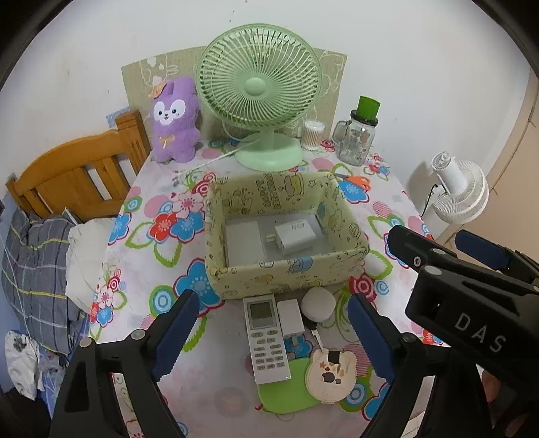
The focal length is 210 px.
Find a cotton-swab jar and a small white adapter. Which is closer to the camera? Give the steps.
Cotton-swab jar: at (312, 135), depth ≈ 49.3 cm
Small white adapter: at (290, 317), depth ≈ 24.6 cm
Comparison: 24.6 < 49.3
Closer to the camera: small white adapter
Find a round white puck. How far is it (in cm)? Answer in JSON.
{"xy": [318, 303], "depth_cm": 27.1}
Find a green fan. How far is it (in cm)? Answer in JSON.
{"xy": [259, 91], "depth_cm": 27.1}
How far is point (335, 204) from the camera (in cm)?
30.3
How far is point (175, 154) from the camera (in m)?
0.45
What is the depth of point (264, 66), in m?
0.24
